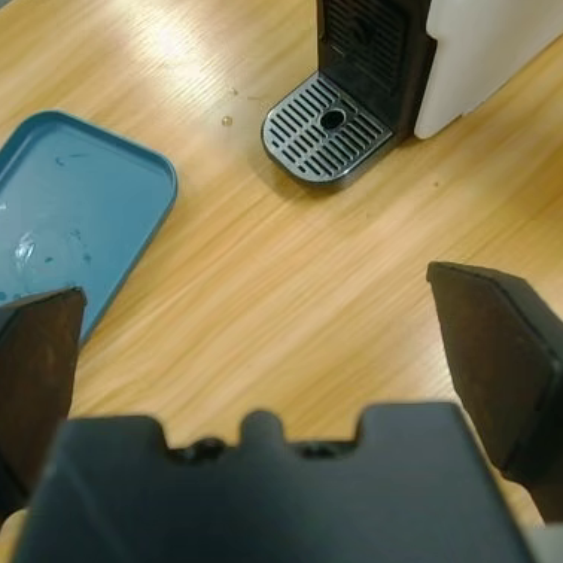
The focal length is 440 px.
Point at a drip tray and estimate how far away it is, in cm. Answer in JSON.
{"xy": [322, 134], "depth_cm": 33.4}
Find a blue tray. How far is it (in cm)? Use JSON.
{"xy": [70, 203], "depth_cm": 37.8}
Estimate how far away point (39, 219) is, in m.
0.38
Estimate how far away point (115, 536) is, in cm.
4.6
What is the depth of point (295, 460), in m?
0.05
